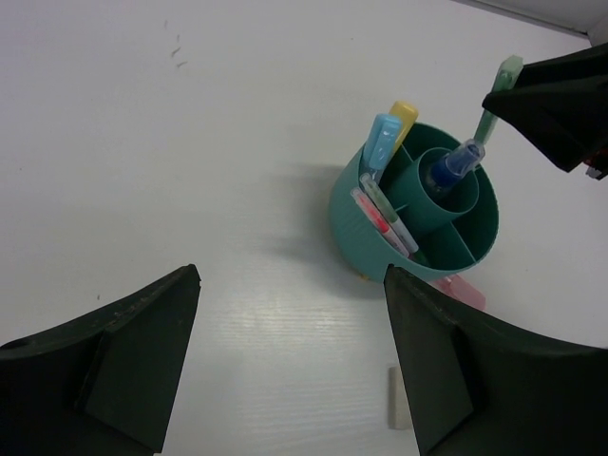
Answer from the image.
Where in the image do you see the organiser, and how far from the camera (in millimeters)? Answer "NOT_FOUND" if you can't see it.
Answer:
column 418, row 203, 306 mm
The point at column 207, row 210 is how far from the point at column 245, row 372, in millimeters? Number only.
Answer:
153
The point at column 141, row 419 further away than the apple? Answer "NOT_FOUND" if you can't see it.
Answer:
NOT_FOUND
